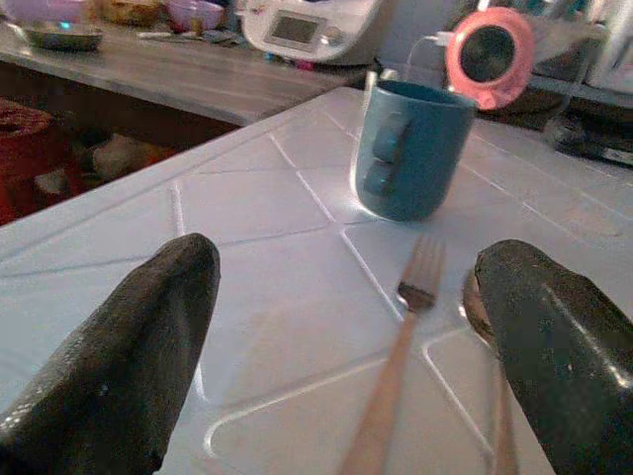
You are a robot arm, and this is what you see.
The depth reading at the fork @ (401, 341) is 18.2 cm.
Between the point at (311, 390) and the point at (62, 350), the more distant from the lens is the point at (311, 390).
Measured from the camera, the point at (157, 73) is 58.6 cm away.
